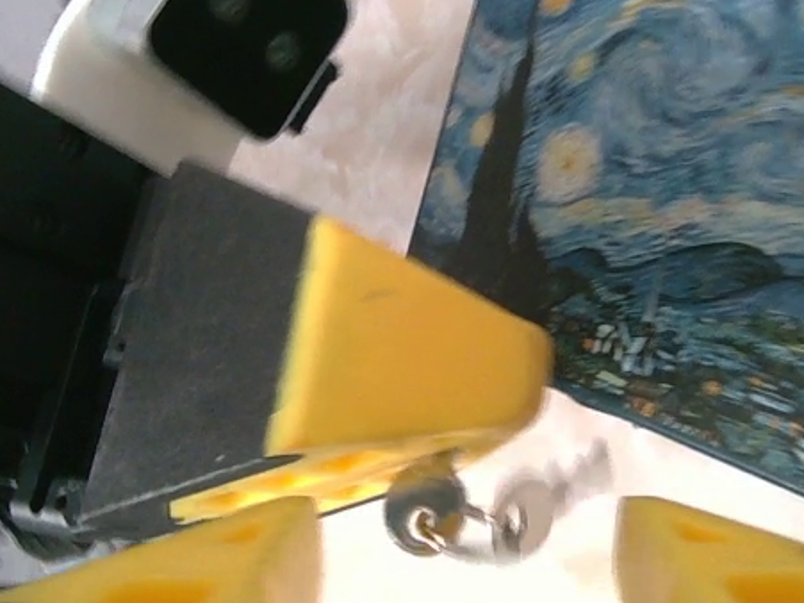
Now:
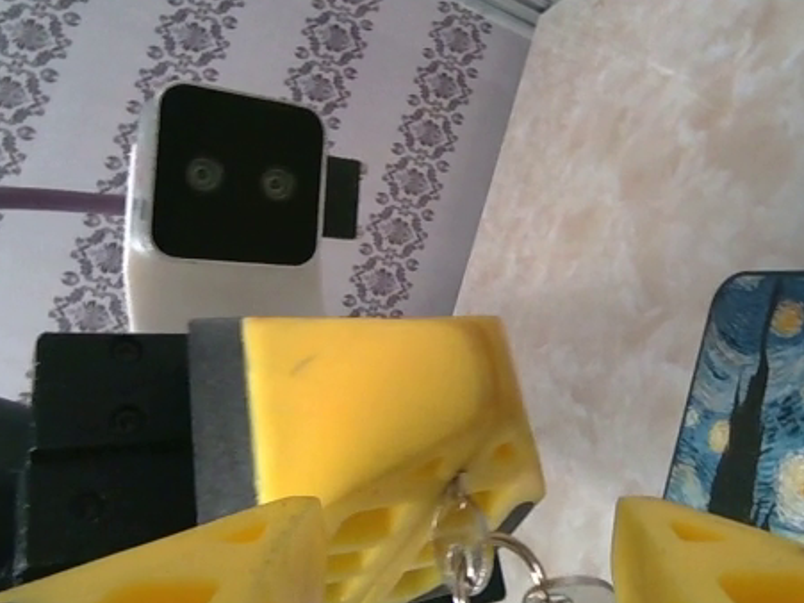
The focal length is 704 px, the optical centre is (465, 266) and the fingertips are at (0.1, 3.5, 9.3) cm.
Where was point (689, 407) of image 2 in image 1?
[449, 110]
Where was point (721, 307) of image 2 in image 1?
out of view
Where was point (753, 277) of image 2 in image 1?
out of view
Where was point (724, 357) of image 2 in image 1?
[489, 48]
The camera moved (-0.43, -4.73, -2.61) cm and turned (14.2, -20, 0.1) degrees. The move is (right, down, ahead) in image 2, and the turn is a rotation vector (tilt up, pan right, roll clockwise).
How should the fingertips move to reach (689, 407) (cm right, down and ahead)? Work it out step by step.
Same point in image 1: (449, 110)
Lens distortion: small
Without the rotation = (449, 110) rotated by (-14.2, 20, -0.1) degrees = (702, 285)
Disparity in y = 285 - 407 = -122 px
Pixels from centre = 285 - 266 = 19 px
Depth = (focal length * move down - pixels from centre * move ahead) / disparity = (704 * (-4.73) - 19 * (-2.61)) / (-122) = (-3329.92 - (-49.59)) / (-122) = -3280.33 / (-122) = 26.9 cm
Right of the camera = (x - centre x) * depth / focal length = (689 - 465) * 26.9 / 704 = 8.6 cm
Down from the camera = (y - centre y) * depth / focal length = (407 - 266) * 26.9 / 704 = 5.4 cm
From the fingertips = (right, down, depth) - fingertips = (8.6, 5.4, 26.9) - (0.1, 3.5, 9.3) = (8.5, 1.9, 17.6) cm
If I closed now, would that point be between the fingertips? no
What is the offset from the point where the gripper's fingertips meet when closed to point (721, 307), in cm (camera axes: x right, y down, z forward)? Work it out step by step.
Same point in image 1: out of view, so can't triangulate
Estimated depth: about 26.3 cm
Right of the camera = (x - centre x) * depth / focal length = (721 - 465) * 26.3 / 704 = 9.6 cm
Down from the camera = (y - centre y) * depth / focal length = (307 - 266) * 26.3 / 704 = 1.5 cm
From the fingertips = (right, down, depth) - fingertips = (9.6, 1.5, 26.3) - (0.1, 3.5, 9.3) = (9.5, -2.0, 17.0) cm
If I closed now, would that point be between the fingertips? no
